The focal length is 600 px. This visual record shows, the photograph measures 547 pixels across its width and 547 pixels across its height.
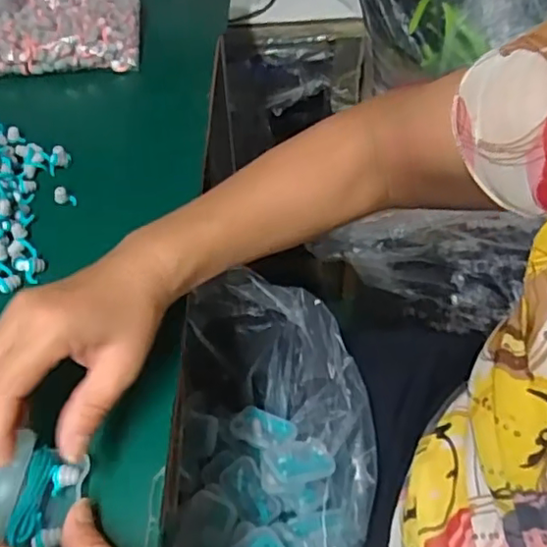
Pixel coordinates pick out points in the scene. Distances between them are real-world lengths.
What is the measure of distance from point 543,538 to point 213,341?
345mm

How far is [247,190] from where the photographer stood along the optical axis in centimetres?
37.5

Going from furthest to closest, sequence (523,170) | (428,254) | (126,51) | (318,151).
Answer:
1. (428,254)
2. (126,51)
3. (318,151)
4. (523,170)

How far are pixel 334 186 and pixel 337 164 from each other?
0.014 m

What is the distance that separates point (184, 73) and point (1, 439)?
1.448 feet

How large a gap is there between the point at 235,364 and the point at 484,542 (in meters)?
0.292

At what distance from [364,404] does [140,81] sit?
38.3 cm

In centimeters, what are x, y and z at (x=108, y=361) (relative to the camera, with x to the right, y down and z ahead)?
(-8.7, 4.5, 31.3)

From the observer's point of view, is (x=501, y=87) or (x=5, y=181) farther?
(x=5, y=181)

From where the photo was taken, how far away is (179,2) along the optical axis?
0.675 m

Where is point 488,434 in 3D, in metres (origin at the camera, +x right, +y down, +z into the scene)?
(0.107, 0.079, 0.320)

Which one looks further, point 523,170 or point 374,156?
point 374,156

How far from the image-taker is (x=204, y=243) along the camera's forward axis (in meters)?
0.357

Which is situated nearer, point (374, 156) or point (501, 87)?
point (501, 87)

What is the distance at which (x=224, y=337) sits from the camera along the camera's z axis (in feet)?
1.813

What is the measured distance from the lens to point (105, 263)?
33.5cm

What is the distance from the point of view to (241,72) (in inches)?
33.67

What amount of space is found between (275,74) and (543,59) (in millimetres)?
619

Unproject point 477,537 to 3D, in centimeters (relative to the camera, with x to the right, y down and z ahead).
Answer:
(10.1, 13.0, 32.2)

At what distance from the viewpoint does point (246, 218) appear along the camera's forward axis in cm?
37.1

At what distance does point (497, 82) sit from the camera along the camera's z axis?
0.308m

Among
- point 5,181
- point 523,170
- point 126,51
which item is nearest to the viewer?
point 523,170

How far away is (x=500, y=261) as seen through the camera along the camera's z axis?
0.895 metres
